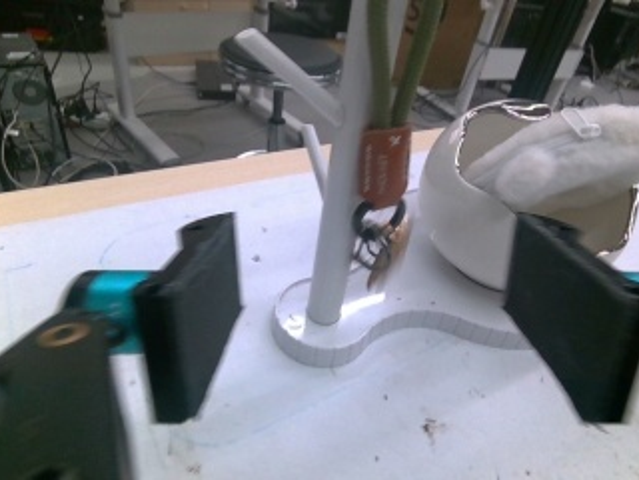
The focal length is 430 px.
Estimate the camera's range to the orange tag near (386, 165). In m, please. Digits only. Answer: 0.184
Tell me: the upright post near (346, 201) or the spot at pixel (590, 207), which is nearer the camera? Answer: upright post near (346, 201)
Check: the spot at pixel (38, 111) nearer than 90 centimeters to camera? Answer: Nope
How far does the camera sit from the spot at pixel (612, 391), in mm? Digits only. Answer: 71
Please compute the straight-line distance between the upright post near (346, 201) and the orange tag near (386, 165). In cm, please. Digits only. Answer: 2.8
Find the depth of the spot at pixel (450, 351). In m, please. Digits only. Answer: 0.262
